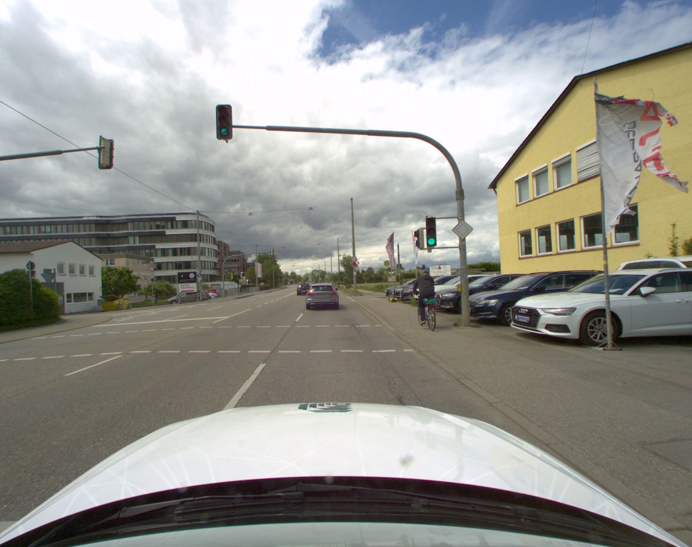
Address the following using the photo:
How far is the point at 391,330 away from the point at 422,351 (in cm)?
322

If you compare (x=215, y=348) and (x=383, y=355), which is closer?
(x=383, y=355)

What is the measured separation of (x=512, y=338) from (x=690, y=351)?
269 centimetres

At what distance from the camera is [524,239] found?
21635 mm

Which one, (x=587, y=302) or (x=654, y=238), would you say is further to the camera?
(x=654, y=238)

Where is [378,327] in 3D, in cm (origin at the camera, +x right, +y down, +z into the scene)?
(103, 179, 1081)

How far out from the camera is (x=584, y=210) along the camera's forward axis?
1686 centimetres

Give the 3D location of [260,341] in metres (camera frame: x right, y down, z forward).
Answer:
(-2.30, 1.79, 8.35)

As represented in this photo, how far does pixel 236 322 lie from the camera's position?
41.0 feet

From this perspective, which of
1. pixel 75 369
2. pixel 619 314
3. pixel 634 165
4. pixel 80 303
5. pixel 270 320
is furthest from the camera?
pixel 80 303

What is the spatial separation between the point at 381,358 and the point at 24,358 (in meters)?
8.44

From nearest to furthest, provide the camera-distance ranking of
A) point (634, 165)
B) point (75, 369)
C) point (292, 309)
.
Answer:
point (75, 369)
point (634, 165)
point (292, 309)

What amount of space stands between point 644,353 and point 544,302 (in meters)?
1.66

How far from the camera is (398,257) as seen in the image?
26.0 m

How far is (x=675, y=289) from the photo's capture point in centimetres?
684

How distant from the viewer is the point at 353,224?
36232mm

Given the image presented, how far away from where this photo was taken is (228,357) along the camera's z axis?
21.5 ft

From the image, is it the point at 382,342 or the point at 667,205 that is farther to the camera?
the point at 667,205

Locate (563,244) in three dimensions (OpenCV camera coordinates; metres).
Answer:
(11.69, -1.53, 18.63)

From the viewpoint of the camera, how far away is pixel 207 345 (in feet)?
25.6

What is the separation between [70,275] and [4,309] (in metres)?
29.2

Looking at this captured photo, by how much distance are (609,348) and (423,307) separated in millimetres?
4238

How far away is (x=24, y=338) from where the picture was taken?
10920 millimetres
